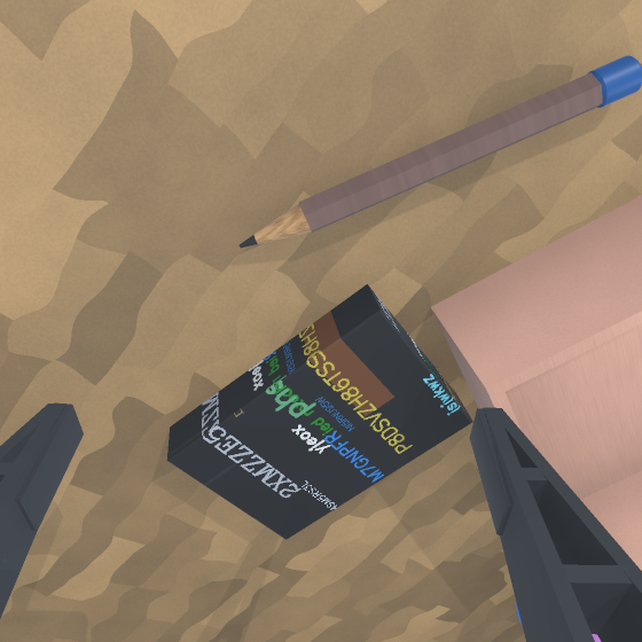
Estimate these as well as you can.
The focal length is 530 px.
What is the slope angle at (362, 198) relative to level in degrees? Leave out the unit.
0
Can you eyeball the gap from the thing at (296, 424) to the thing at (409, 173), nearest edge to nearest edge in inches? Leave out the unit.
1.1
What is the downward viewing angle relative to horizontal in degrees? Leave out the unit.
56
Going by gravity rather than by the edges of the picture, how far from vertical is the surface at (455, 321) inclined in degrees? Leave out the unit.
0
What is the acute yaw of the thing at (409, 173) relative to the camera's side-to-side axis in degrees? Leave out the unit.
21
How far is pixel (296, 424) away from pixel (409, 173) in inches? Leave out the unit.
3.6
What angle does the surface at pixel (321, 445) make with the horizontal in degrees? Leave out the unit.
0
